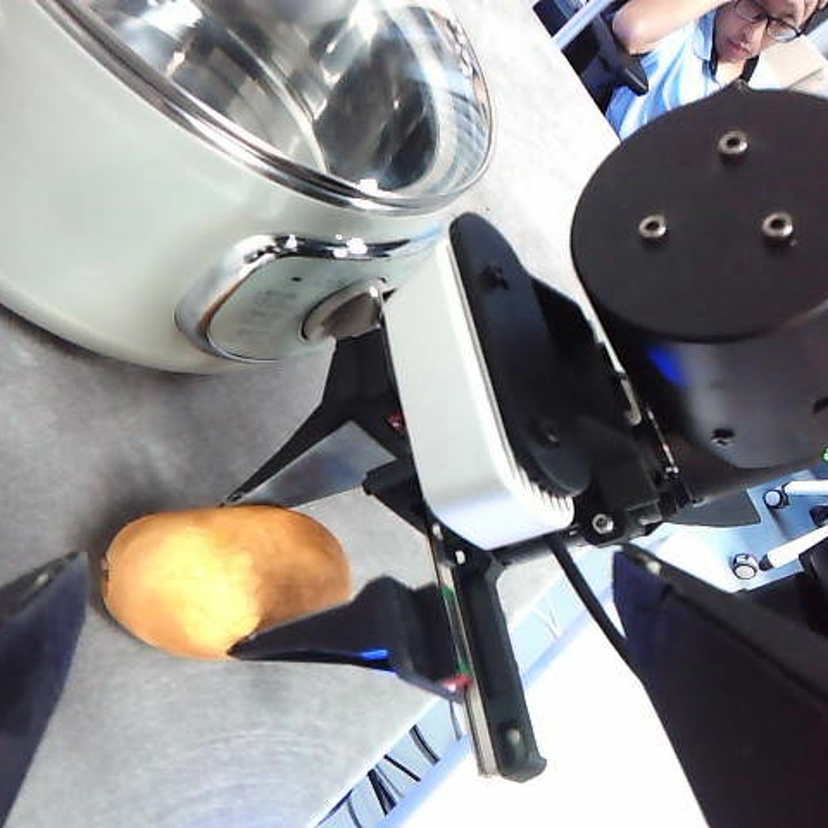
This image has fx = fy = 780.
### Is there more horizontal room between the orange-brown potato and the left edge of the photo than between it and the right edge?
no

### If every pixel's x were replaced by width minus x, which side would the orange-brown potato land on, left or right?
right

